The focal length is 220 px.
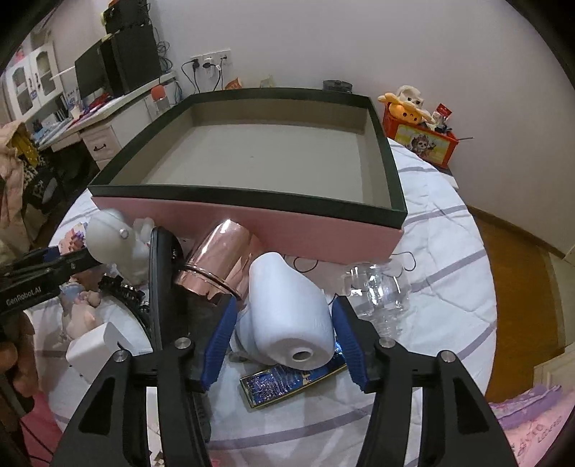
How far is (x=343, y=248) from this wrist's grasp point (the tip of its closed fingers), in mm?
57

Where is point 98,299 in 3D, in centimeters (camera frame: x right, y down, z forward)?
(-16.9, 4.9, 14.6)

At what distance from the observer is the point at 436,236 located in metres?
0.174

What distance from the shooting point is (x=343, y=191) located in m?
0.206

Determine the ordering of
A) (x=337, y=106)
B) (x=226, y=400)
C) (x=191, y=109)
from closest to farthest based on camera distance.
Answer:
(x=226, y=400), (x=337, y=106), (x=191, y=109)

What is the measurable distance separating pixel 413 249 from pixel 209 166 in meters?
0.231

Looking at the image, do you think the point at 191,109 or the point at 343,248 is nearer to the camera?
the point at 343,248

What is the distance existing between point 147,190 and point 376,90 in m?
1.100

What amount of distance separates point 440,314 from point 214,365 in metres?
0.159

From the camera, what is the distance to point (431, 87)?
26.17 inches

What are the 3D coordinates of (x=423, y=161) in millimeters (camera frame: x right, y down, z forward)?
(195, -118, 248)

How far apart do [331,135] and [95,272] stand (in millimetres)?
325

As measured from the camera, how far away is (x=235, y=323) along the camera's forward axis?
11.2cm

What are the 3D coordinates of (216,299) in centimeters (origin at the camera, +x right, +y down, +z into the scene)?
(-3.9, 3.1, 12.2)

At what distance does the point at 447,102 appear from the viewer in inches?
27.10

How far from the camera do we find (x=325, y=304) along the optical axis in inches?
4.16

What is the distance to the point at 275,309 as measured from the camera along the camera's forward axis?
9.2cm

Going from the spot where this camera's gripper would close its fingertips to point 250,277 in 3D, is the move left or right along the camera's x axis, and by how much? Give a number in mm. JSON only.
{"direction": "left", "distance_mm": 18}

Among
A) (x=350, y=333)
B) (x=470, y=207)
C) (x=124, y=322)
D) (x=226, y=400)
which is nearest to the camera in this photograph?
(x=350, y=333)

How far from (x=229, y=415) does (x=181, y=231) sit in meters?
0.145

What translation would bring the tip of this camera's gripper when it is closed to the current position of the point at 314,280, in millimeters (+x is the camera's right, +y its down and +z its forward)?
(21, -12, 28)

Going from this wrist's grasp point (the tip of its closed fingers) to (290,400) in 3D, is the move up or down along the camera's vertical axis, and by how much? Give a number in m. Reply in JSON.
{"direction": "down", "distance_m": 0.056}

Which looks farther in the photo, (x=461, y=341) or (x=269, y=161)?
(x=269, y=161)

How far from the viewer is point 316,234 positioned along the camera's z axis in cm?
14.4

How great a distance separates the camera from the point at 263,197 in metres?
0.130

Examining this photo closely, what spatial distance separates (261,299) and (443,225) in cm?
19.5

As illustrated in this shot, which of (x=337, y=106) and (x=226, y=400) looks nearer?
(x=226, y=400)
